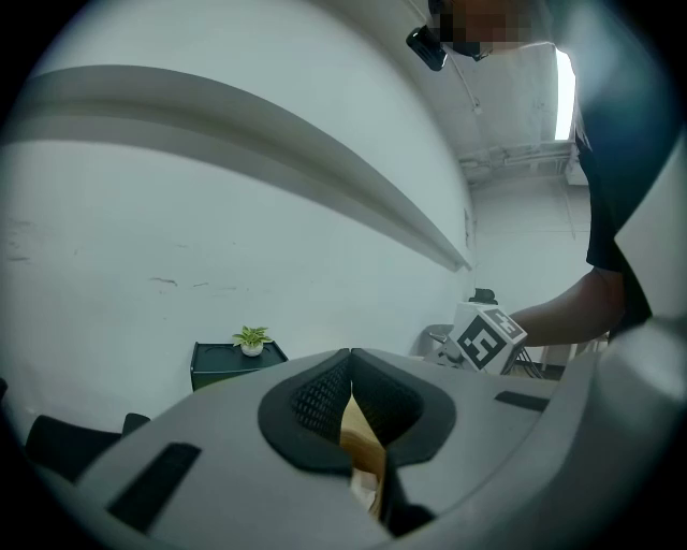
Q1. What's the camera depth reading for the surface at (467,185) (cm)? Digits only.
A1. 213.9

Q2. What distance separates the surface at (476,256) from the camera (cm)? Digits only.
A2. 230.4

Q3. Is it the surface at (231,263) or the surface at (480,184) that's closer to the camera?
A3. surface at (231,263)

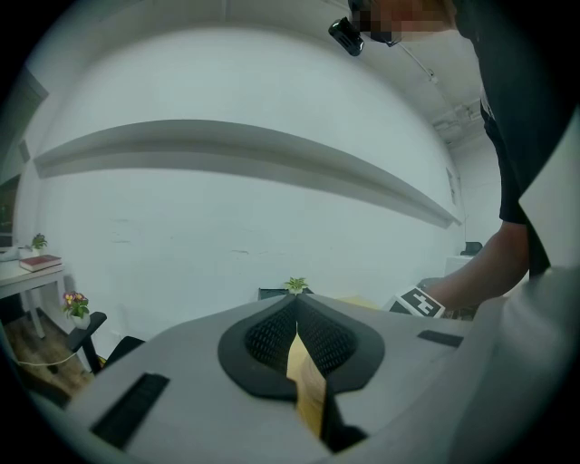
Q4. What's the camera depth reading for the surface at (191,154) (cm)? Digits only.
A4. 50.6

Q5. What distance separates the surface at (357,111) from the camera (cm)? Digits only.
A5. 64.5

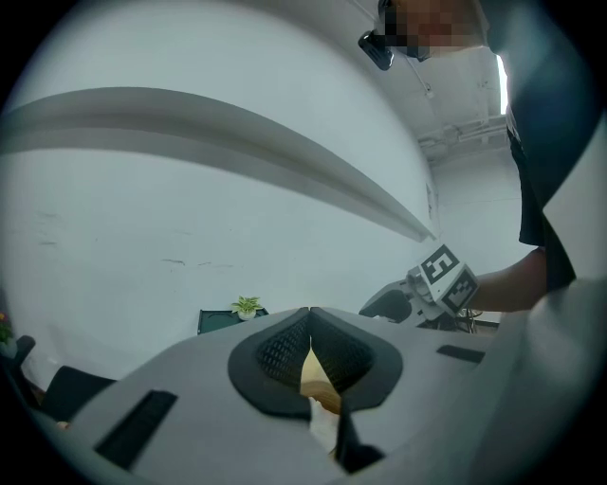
Q6. What's the camera depth reading for the surface at (229,201) (cm)? Digits only.
A6. 47.2

Q7. What distance separates the surface at (415,207) from the camera (cm)? Digits only.
A7. 120.6

